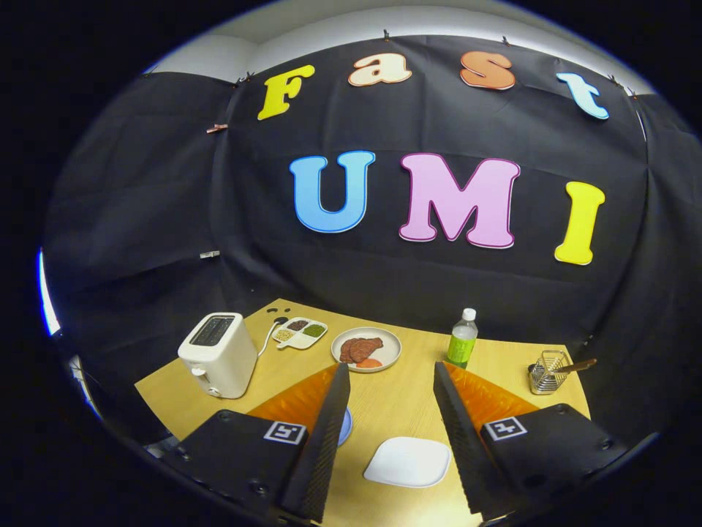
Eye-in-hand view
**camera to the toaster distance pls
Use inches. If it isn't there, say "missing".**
16.7 inches

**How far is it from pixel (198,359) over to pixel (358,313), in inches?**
24.9 inches

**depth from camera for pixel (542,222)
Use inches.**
21.0 inches

